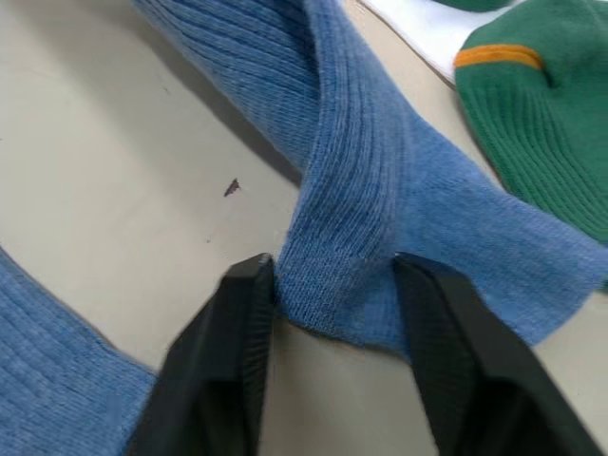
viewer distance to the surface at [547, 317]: 3.7 inches
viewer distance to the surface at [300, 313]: 3.6 inches
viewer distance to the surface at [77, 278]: 3.7 inches
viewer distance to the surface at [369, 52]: 3.4 inches
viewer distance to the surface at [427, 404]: 2.9 inches
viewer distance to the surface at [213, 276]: 3.8 inches
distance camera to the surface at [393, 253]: 3.8 inches
